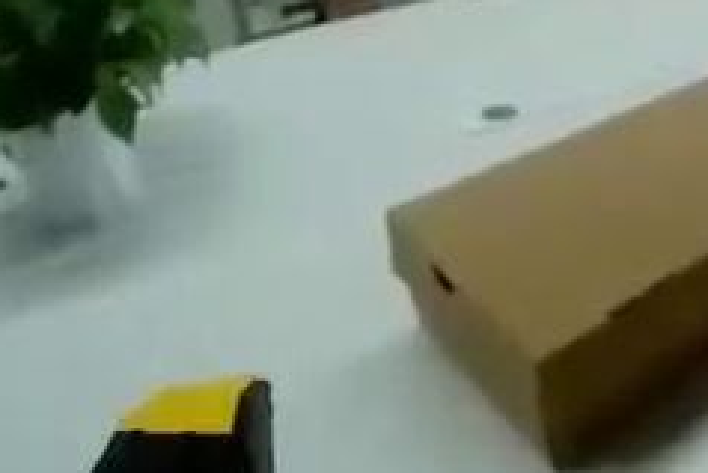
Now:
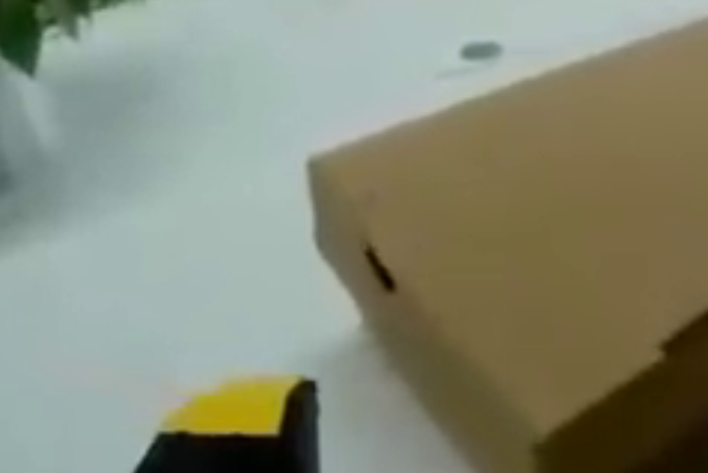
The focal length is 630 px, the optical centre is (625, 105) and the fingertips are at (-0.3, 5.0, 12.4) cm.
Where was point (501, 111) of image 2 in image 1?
[524, 172]
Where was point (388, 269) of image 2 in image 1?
[449, 277]
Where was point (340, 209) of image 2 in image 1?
[412, 243]
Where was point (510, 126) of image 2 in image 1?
[530, 182]
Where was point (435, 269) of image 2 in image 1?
[482, 272]
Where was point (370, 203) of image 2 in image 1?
[435, 238]
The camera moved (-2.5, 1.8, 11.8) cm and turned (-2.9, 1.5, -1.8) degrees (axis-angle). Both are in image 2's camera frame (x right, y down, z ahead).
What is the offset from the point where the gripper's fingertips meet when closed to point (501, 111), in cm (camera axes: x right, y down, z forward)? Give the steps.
In image 1: (524, 172)
Lens distortion: too large to triangulate
Estimated depth ≈ 25.2 cm
Right of the camera = (x − centre x) × depth / focal length = (501 − 625) × 25.2 / 630 = -5.0 cm
Down from the camera = (y − centre y) × depth / focal length = (111 − 105) × 25.2 / 630 = 0.2 cm
Offset = (right, down, depth) − fingertips = (-5.0, 0.2, 25.2) − (-0.3, 5.0, 12.4) = (-4.7, -4.8, 12.8) cm
Between the fingers? no
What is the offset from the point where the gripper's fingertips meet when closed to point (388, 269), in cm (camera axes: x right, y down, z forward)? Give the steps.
In image 1: (449, 277)
Lens distortion: noticeable, but triangulation still works here
Without the rotation = (449, 277) rotated by (2.9, -1.5, 1.8) degrees = (429, 239)
Shift in x = 429 − 388 = 41 px
Pixels from centre = 429 − 625 = -196 px
Depth = (focal length × move right − pixels from centre × move ahead) / shift = (630 × (-2.5) − (-196) × 11.8) / 41 = (-1575 − (-2312.8)) / 41 = 737.8 / 41 = 18.0 cm
Right of the camera ≈ -7.3 cm
Down from the camera ≈ 5.1 cm
Offset = (right, down, depth) − fingertips = (-7.3, 5.1, 18.0) − (-0.3, 5.0, 12.4) = (-7.0, 0.1, 5.6) cm
Between the fingers? no
